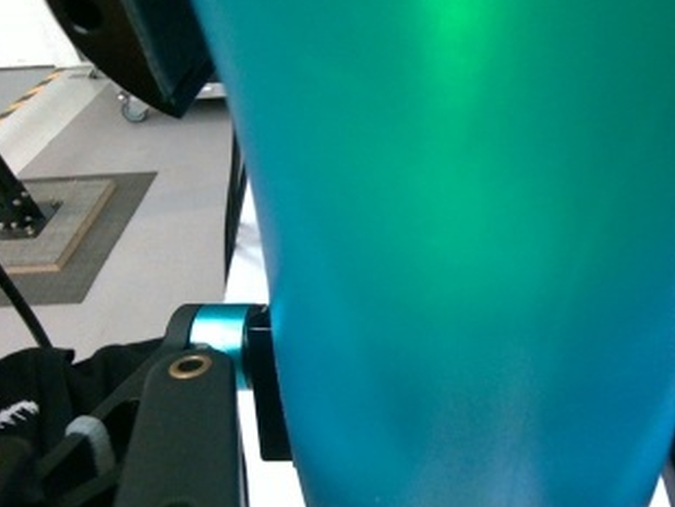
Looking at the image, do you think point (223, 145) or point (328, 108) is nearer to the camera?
point (328, 108)

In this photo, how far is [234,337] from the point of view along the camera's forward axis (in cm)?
8.8

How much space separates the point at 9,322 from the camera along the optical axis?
1.374 metres

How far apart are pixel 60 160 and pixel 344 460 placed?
2.271 meters

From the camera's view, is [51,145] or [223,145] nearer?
[223,145]

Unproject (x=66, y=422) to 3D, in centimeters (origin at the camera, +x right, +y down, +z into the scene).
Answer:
(-18.2, 11.5, 33.8)

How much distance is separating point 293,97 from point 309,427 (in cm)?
4.8

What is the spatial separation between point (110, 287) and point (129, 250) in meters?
0.160

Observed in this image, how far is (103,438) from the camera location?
73 mm

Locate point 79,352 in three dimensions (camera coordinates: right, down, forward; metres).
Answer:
(-0.636, 0.247, 1.240)

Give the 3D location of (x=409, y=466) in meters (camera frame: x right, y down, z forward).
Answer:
(0.010, 0.029, 0.063)

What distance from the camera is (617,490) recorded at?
0.064 metres

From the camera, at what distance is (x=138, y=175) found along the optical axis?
1.855m

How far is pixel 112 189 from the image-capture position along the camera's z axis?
5.846 feet

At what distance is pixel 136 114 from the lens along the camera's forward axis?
2.166 m

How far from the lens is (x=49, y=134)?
7.242ft

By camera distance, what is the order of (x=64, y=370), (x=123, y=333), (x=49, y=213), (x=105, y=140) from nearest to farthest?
(x=64, y=370) < (x=123, y=333) < (x=49, y=213) < (x=105, y=140)

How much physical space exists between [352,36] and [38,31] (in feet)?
11.052

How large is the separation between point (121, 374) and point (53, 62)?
3077 mm

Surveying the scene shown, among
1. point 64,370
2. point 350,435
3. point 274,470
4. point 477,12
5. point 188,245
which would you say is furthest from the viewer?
point 188,245

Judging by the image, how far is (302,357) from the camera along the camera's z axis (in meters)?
0.064

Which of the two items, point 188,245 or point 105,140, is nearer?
point 188,245

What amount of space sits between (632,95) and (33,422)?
394mm
